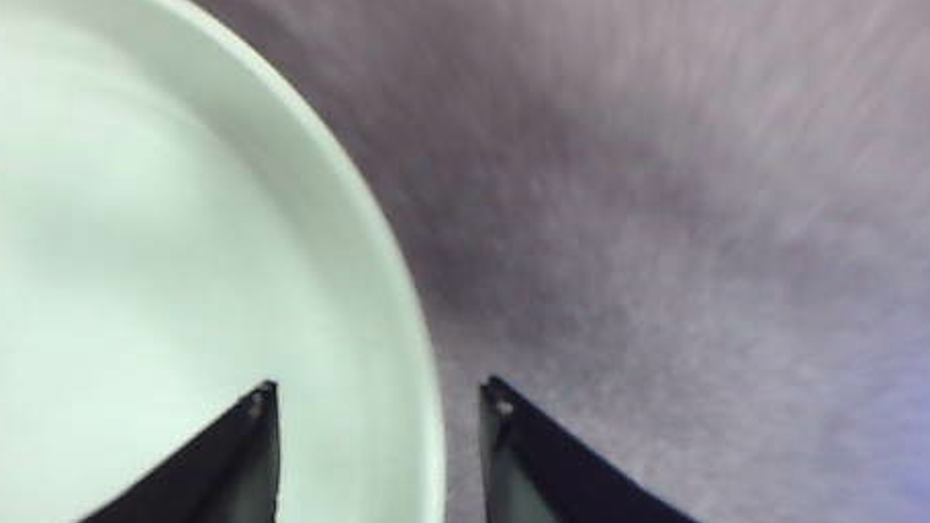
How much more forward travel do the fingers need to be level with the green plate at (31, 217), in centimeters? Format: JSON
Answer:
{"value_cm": 9.8}
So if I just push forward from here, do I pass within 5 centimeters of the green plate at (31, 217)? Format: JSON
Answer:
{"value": false}
